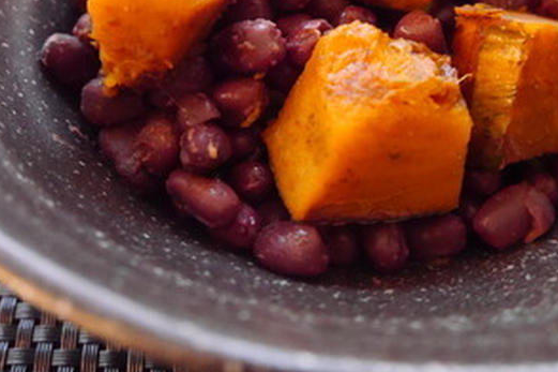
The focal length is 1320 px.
The depth of the steamed squash piece located at [371, 131] is 0.16 m.
The red bean located at [513, 216] lies at roughly 0.17 m from the camera.
A grasp on the steamed squash piece located at [371, 131] requires a jaw opening of about 0.03 m.
At its longest, the red bean located at [513, 216] measures roughly 0.01 m.
